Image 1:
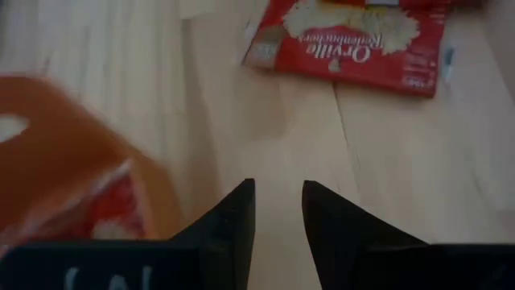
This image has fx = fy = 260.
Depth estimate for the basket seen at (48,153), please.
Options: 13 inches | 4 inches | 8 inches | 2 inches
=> 8 inches
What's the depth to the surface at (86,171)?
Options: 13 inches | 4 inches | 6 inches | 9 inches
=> 9 inches
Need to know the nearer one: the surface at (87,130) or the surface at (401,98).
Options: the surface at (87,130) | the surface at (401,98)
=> the surface at (87,130)
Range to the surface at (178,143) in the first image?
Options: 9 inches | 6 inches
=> 9 inches
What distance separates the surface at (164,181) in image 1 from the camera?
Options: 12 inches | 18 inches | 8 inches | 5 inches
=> 8 inches
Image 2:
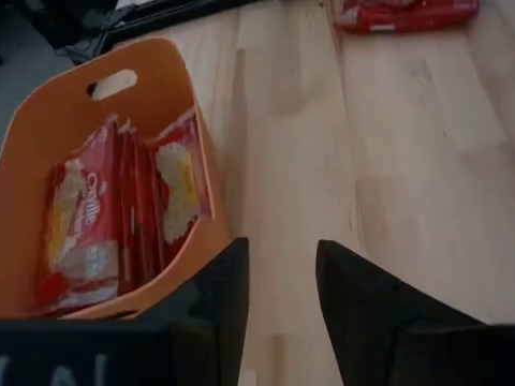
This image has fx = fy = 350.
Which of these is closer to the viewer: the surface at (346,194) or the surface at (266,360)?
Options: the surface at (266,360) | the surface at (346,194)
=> the surface at (266,360)
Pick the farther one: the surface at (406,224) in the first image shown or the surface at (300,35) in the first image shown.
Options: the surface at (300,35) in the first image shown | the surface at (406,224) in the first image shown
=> the surface at (300,35) in the first image shown
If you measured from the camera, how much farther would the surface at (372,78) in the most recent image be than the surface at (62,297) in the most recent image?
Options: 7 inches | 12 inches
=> 7 inches
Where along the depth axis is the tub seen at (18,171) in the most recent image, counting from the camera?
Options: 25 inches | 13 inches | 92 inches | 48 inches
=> 13 inches
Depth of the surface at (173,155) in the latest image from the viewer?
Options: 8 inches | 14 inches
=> 14 inches
